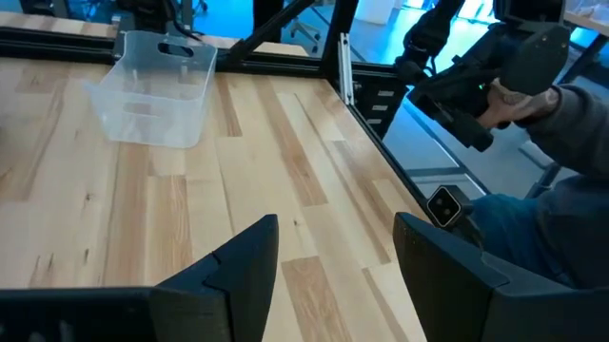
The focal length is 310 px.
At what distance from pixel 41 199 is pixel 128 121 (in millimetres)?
129

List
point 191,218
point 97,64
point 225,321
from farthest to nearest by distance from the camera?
point 97,64
point 191,218
point 225,321

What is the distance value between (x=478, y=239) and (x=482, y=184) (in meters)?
2.01

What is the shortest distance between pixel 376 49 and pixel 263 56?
3.02m

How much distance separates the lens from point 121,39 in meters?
0.54

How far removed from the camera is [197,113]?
0.41m

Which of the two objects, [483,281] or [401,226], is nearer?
[483,281]

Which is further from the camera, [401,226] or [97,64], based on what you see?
[97,64]

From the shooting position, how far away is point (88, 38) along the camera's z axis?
0.56 metres

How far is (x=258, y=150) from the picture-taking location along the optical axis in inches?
18.34

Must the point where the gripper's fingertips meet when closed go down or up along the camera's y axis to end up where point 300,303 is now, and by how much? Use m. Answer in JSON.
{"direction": "down", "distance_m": 0.109}

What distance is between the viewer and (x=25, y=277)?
0.865 feet

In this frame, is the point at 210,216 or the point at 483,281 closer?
the point at 483,281

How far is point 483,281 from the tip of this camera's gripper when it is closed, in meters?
0.06

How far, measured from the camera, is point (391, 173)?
0.50 m

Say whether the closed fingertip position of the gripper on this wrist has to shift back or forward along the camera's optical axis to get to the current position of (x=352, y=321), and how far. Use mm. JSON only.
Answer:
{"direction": "forward", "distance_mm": 195}

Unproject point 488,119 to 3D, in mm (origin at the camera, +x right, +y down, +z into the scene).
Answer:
(196, -60, 332)

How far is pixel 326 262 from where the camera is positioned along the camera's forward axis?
0.35m

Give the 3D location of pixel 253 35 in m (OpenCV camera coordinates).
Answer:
(-0.106, -0.273, 0.604)

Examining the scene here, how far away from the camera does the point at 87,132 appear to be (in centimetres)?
40.9

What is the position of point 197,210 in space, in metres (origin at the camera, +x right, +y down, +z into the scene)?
(-0.128, 0.042, 0.359)

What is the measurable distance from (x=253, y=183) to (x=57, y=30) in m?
0.51

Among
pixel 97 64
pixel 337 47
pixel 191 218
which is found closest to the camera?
pixel 191 218

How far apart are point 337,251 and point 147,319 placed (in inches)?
13.34

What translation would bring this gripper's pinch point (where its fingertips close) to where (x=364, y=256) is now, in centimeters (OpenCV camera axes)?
(5.8, 7.8, 25.7)

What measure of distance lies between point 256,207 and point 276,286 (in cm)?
10.6

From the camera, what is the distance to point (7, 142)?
365 millimetres
